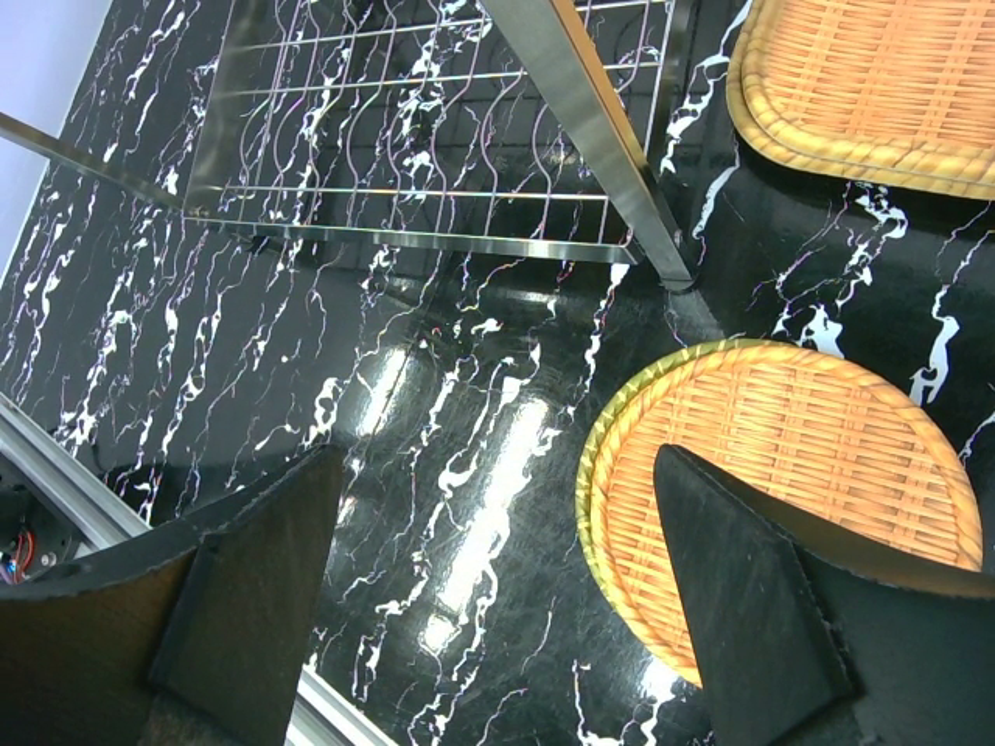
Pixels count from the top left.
[request] How far is it, along the gripper's heading, from the fingertips to the tan woven plate seen at (851,89)?
[reply] About 24.2 centimeters, forward only.
[request] How far forward must the end effector still travel before its fingertips come level with the round woven plate seen at (806,426)?
[reply] 10.1 centimeters forward.
[request] What lateral offset separates the tan woven plate seen at (851,89) from the gripper's fingertips?
[reply] Just about 18.7 centimeters to the right.
[request] What's the sideways correction so the jaws line up with the round woven plate seen at (806,426)?
[reply] Estimate: 15.8 centimeters to the right.
